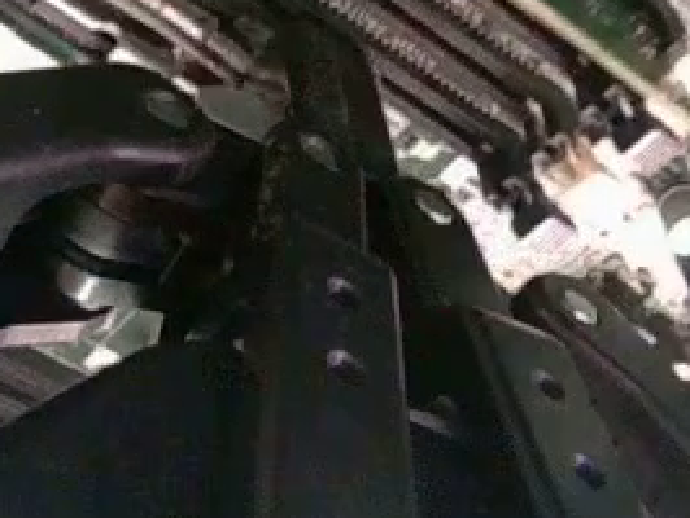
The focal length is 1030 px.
### I need to know which of point (x=84, y=192) and point (x=686, y=169) is farther from the camera. Reply in plain English.
That would be point (x=686, y=169).

### How far into the scene is point (x=626, y=332), counting from the camera in mm? Reply in plain English.
It's roughly 121 mm from the lens.

### Has point (x=618, y=247) got more than 100 mm of space between it and the camera?
yes

